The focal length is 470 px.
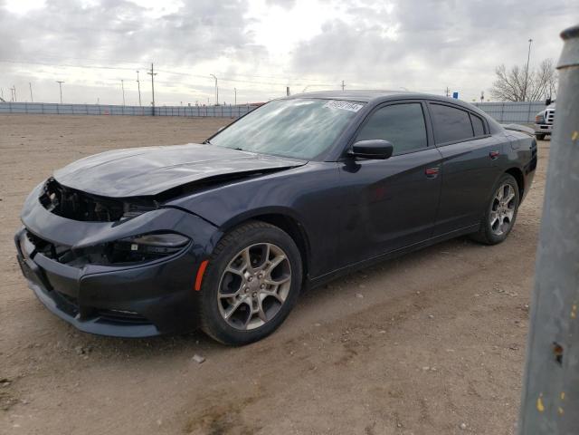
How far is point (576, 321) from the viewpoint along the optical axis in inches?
40.7

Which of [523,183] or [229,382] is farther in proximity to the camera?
[523,183]

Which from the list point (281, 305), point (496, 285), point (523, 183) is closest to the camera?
point (281, 305)

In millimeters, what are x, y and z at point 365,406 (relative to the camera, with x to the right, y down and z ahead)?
(393, 971, 2439)

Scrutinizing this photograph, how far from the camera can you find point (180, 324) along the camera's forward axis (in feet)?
8.96

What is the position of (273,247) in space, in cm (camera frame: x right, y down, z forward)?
(-10, 20, 306)

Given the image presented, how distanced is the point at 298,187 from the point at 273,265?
0.54 metres

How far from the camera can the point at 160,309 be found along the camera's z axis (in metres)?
2.63

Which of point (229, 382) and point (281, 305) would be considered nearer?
point (229, 382)

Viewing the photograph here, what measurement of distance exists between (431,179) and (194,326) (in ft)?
7.88

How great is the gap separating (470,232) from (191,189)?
3.19 meters

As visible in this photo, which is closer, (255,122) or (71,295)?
(71,295)

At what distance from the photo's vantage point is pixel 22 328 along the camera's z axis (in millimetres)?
3174

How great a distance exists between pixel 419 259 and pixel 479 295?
92 cm

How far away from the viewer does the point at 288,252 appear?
3.12 metres

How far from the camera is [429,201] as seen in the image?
4.10 meters

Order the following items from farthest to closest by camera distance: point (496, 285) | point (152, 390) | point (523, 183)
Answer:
point (523, 183), point (496, 285), point (152, 390)

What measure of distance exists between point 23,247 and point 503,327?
337 centimetres

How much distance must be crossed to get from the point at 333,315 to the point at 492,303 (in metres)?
1.32

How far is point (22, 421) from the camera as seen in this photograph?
2.32 metres

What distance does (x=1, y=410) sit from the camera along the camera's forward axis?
2385 millimetres

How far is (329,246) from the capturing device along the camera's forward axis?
11.1 feet

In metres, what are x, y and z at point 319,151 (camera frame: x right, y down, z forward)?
(0.23, -0.49, 3.54)
